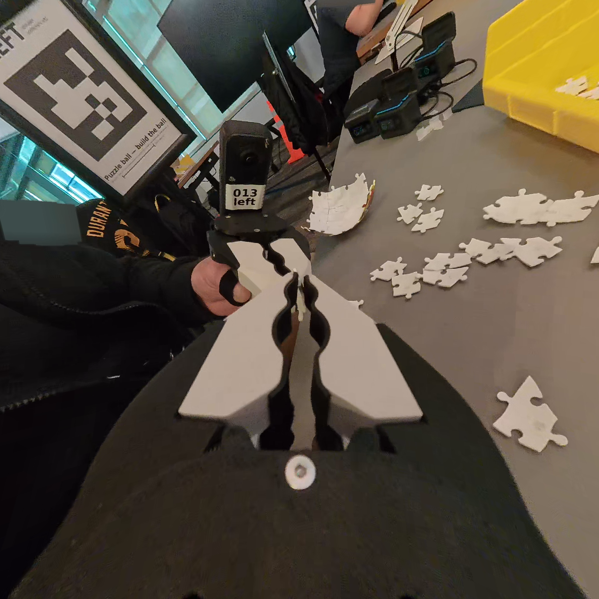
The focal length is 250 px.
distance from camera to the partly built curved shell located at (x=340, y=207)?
42.9 cm.
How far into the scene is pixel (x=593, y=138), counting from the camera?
Estimated at 20.4 cm.
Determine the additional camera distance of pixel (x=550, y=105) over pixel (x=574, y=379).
It's 7.7 cm farther away.
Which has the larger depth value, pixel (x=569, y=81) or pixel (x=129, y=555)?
Pixel (x=569, y=81).
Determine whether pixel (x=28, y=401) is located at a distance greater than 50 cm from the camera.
no
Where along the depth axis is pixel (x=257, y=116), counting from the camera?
Somewhere near 422.4 cm.
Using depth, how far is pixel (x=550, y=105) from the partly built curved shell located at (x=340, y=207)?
About 25.6 cm, straight-line.
